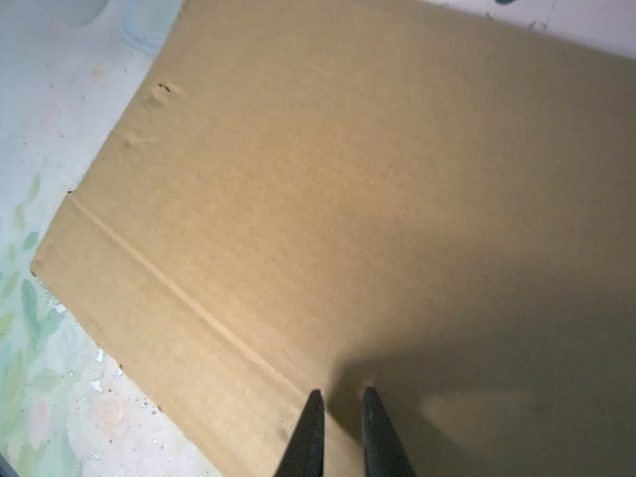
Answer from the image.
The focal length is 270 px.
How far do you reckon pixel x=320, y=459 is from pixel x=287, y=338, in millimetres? 41
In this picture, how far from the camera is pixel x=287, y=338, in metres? 0.109
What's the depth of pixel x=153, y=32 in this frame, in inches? 10.6
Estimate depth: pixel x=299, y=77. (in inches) 5.2
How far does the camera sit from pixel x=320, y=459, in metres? 0.079
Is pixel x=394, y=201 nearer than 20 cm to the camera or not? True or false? True
